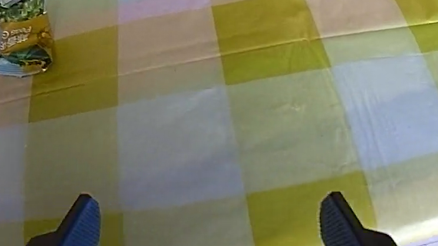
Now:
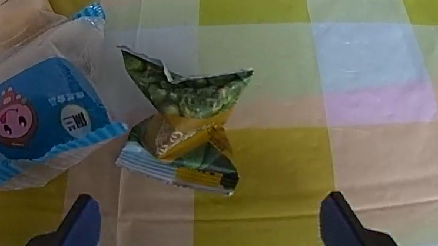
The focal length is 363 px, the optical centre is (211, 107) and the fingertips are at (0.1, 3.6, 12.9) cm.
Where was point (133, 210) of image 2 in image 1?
out of view
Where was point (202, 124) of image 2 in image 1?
[20, 27]
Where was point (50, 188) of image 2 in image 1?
out of view
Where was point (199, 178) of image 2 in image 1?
[33, 68]
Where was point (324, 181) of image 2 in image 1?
[111, 57]
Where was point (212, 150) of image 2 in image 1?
[36, 47]
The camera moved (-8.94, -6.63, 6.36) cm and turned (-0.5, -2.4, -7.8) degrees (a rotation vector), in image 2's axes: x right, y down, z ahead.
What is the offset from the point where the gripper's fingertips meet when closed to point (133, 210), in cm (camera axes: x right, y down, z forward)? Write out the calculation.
Same point in image 1: out of view, so can't triangulate
Depth by eye ≈ 14.0 cm
Right of the camera ≈ -3.1 cm
Down from the camera ≈ 4.2 cm
From the fingertips = (right, down, depth) − fingertips = (-3.1, 4.2, 14.0) − (0.1, 3.6, 12.9) = (-3.2, 0.6, 1.1) cm
If I closed now, would that point be between the fingertips? maybe
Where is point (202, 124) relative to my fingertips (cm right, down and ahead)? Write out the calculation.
Same point in image 1: (20, 27)
Lens distortion: too large to triangulate
Depth by eye ≈ 12.1 cm
Right of the camera = (x − centre x) × depth / focal length = (202 − 211) × 12.1 / 363 = -0.3 cm
Down from the camera = (y − centre y) × depth / focal length = (124 − 107) × 12.1 / 363 = 0.6 cm
From the fingertips = (right, down, depth) − fingertips = (-0.3, 0.6, 12.1) − (0.1, 3.6, 12.9) = (-0.4, -3.0, -0.8) cm
If I closed now, would that point be between the fingertips? no
